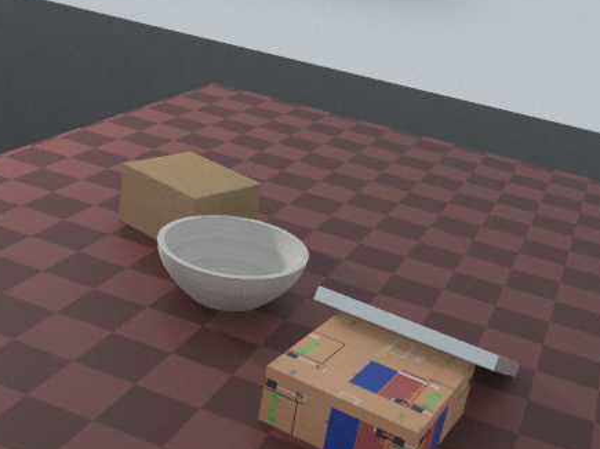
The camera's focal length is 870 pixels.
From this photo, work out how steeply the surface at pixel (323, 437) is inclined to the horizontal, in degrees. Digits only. 90
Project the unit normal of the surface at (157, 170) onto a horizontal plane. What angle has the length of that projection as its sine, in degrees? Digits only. 1
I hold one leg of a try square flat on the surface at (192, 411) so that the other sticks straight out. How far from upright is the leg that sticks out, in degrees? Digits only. 0
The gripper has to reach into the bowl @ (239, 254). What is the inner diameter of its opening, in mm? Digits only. 104
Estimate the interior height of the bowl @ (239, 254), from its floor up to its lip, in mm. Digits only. 37
